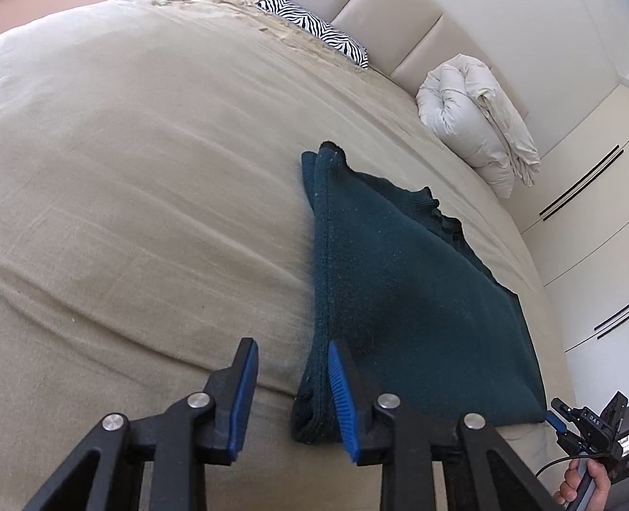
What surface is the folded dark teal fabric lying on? It is lying on a bed covered with a beige sheet.
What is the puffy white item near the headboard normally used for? Keeping warm in bed
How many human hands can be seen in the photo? One
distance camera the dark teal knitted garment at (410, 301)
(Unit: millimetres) 231
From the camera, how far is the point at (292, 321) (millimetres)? 157
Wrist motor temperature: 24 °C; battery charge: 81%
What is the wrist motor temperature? 24 °C
